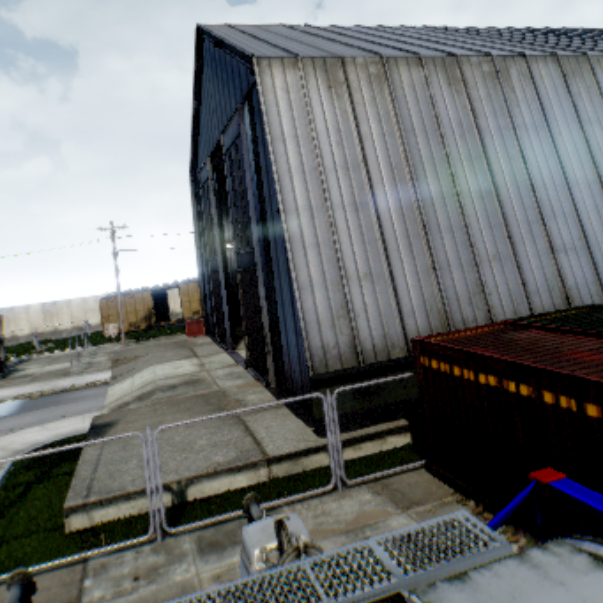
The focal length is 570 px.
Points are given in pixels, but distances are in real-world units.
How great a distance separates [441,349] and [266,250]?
29.0ft

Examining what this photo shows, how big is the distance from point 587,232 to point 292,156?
10.3 m

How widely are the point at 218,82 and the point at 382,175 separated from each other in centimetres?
1211

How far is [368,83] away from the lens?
57.1 feet

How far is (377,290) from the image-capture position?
53.1ft

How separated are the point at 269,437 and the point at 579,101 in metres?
15.8

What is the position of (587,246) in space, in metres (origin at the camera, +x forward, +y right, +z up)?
(18.19, 9.51, 1.88)

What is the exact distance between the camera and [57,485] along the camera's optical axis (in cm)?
1601

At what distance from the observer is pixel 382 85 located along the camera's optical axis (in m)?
17.5

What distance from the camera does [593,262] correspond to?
1811cm

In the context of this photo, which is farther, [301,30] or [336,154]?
[301,30]

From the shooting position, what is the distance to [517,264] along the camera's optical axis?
17.4m

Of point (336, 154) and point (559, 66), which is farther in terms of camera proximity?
point (559, 66)

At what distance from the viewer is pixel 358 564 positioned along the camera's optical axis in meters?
4.36

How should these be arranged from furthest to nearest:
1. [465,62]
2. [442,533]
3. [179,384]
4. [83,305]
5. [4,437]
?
1. [83,305]
2. [179,384]
3. [4,437]
4. [465,62]
5. [442,533]

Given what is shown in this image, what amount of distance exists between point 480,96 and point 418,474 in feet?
41.0

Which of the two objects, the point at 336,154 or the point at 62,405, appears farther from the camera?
the point at 62,405

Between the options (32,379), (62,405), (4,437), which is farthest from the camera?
(32,379)

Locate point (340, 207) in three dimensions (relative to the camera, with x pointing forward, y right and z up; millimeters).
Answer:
(16390, 1176, 2836)

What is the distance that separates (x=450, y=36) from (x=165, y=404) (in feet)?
68.0

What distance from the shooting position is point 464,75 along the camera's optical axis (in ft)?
59.8

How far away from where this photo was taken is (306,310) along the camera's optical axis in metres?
15.6

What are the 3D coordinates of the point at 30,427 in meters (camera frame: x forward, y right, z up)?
(23.85, -10.52, -4.66)
